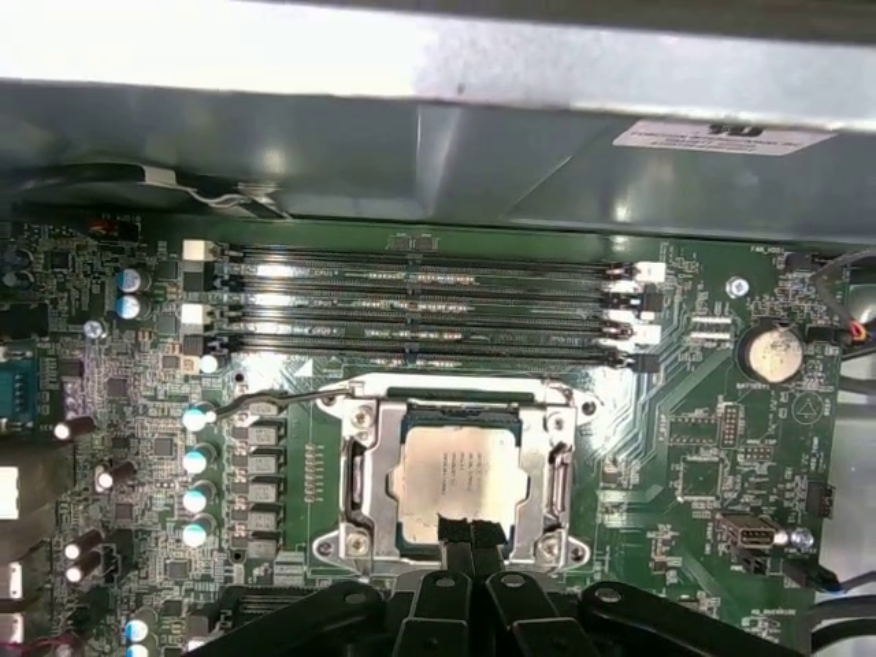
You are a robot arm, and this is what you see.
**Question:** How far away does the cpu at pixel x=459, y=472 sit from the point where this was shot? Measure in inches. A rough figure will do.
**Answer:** approximately 8 in

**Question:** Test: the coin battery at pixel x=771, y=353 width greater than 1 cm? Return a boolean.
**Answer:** true

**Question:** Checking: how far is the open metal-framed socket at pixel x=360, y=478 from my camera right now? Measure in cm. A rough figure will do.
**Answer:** approximately 19 cm

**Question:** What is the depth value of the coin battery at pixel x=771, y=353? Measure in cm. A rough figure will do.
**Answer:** approximately 20 cm

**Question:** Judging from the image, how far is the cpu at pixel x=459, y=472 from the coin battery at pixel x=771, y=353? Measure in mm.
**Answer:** approximately 122 mm

